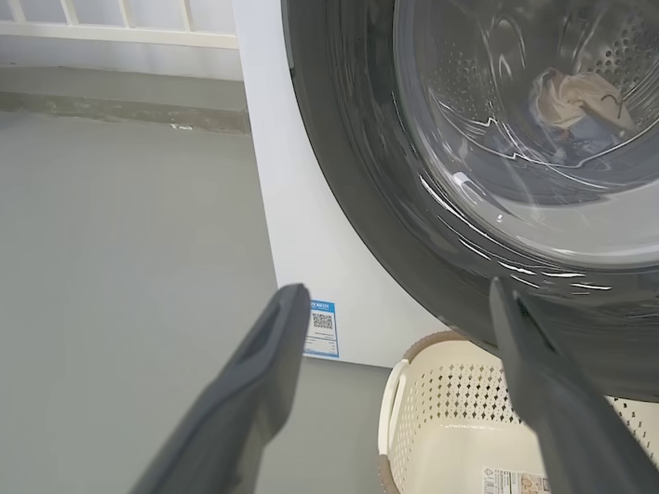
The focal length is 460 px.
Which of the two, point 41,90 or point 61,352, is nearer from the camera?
point 61,352

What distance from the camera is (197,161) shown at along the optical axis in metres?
1.144

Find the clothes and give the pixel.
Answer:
[577, 106]

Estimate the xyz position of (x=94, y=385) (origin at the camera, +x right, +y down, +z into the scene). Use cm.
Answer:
(-30.7, 18.3, 67.5)

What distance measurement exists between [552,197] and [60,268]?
2.689ft

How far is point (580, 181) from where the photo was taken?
0.401m

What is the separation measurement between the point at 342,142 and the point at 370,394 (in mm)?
367

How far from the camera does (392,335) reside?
0.586 meters

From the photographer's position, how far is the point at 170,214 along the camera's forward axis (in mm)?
978

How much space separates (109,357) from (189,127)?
0.752 metres

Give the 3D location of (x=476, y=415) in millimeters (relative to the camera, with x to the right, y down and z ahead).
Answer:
(182, 212, 564)

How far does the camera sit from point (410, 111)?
0.396 metres

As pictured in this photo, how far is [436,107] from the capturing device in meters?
0.404

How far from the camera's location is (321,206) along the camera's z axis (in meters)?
0.486

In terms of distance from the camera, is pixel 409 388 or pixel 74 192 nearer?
pixel 409 388

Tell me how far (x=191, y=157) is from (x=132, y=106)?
258 millimetres

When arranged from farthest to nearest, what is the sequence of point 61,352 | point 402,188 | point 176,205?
point 176,205
point 61,352
point 402,188

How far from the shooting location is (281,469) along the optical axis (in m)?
0.557
